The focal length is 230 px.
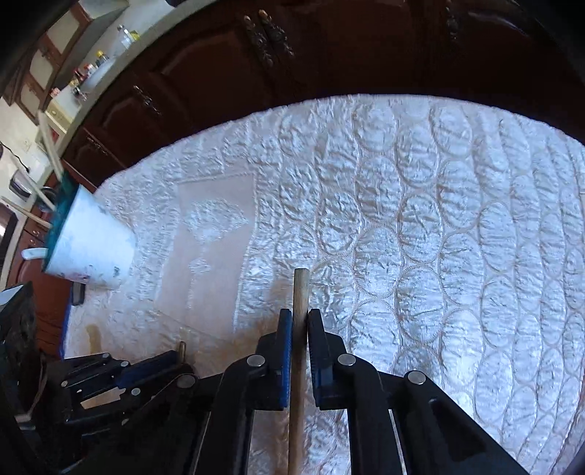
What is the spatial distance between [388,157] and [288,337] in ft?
0.41

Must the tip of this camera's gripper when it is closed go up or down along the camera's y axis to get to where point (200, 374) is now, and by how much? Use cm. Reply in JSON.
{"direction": "down", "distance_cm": 5.0}

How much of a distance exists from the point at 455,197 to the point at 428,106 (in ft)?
0.23

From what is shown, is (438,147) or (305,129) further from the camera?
(305,129)

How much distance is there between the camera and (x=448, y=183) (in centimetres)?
11.4

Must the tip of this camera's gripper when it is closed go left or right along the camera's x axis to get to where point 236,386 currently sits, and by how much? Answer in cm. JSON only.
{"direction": "left", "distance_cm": 2.0}

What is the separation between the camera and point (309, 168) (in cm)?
15.0

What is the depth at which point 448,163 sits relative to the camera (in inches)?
4.39

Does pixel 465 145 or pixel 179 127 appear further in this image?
pixel 179 127

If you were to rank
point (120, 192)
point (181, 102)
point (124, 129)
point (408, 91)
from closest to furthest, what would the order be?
point (120, 192), point (408, 91), point (181, 102), point (124, 129)

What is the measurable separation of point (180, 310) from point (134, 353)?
0.09m

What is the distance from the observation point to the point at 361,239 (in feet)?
0.46

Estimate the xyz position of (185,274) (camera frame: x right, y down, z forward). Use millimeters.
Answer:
(-97, 13, 184)

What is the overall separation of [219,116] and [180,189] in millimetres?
506

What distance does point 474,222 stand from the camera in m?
0.11

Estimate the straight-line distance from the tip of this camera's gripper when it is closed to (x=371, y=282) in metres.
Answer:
0.05

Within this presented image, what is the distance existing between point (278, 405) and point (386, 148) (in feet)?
0.50

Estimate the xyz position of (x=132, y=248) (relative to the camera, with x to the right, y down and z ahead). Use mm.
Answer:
(-210, -15, 238)

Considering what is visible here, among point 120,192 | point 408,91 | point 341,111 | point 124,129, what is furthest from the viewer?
point 124,129

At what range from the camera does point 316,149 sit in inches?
5.71

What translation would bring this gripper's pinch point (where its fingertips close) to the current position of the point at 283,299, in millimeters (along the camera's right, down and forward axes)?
(-8, -11, 17)

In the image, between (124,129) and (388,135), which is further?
(124,129)

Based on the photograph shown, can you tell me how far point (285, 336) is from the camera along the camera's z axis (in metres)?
0.09

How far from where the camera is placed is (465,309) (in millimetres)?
103

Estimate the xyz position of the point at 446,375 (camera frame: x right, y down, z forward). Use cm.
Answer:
(8.5, 6.5, 9.3)

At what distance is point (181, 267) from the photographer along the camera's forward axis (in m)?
0.19

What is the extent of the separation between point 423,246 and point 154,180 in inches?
10.67
